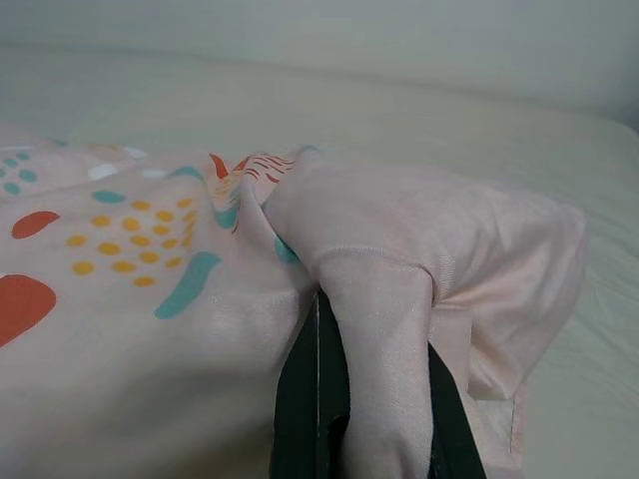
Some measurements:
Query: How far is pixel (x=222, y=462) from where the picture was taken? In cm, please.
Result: 8.6 cm
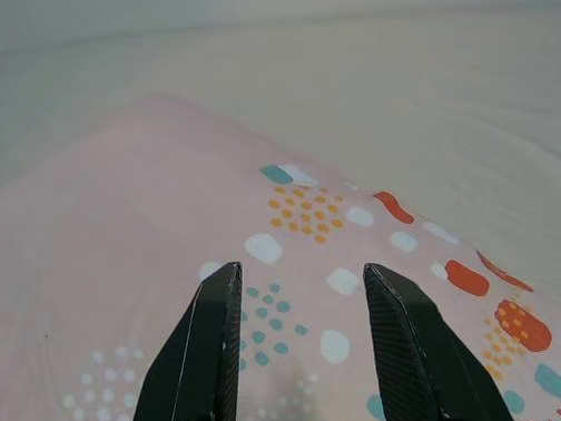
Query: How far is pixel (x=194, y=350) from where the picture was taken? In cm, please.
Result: 7.8 cm
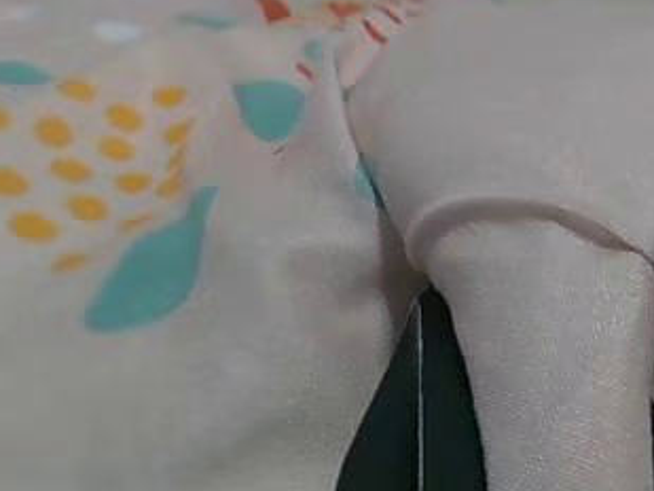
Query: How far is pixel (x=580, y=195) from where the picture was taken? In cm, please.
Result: 8.0 cm
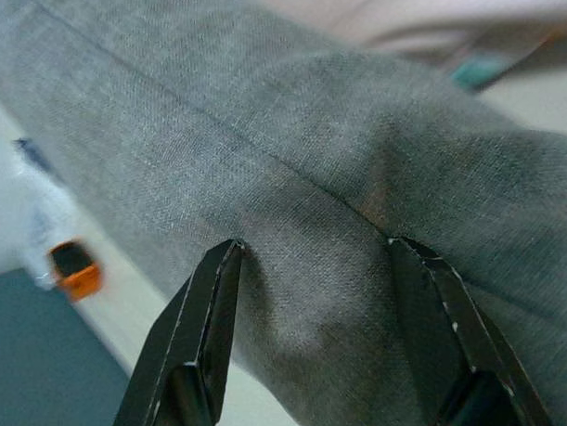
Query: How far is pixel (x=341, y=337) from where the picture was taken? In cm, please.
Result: 10.0 cm
